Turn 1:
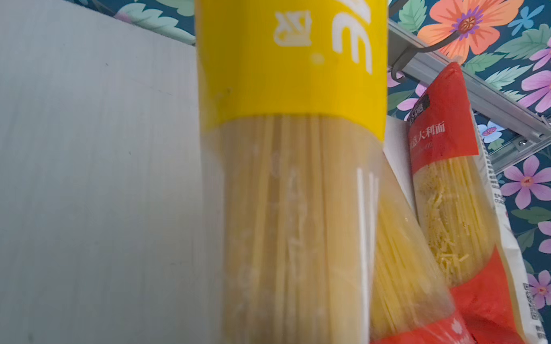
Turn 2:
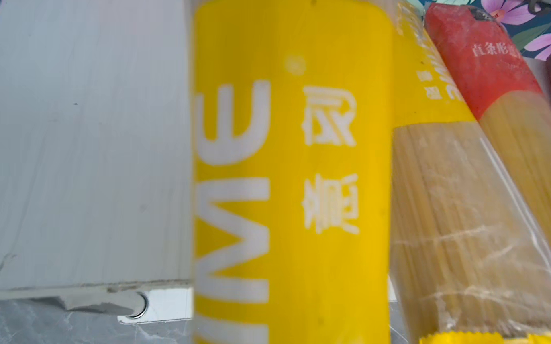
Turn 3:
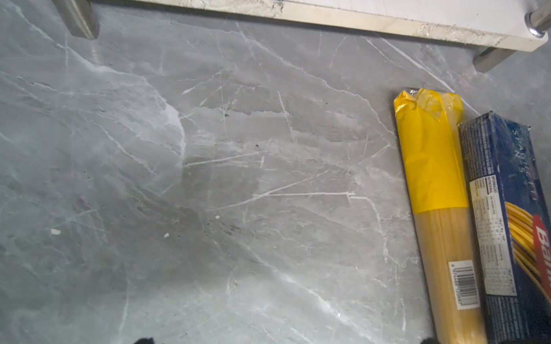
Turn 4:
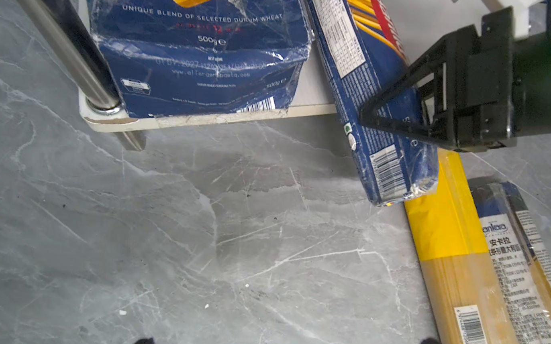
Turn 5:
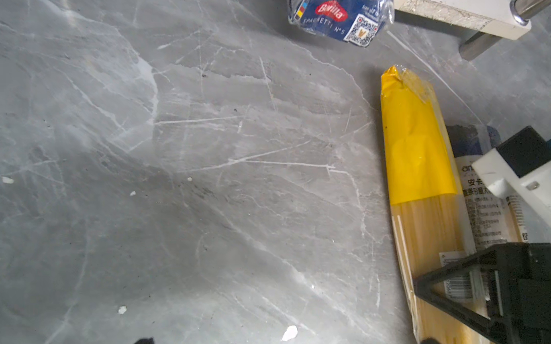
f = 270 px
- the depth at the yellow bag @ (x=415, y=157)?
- 0.254 m
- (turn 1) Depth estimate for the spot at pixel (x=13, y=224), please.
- 0.110 m
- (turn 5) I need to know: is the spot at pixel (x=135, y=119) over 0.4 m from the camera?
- Nope
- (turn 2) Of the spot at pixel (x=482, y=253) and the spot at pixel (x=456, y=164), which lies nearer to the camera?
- The spot at pixel (x=482, y=253)
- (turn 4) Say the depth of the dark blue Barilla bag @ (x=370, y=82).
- 0.223 m
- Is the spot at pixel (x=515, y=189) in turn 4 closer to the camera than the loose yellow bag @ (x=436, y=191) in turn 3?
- Nope
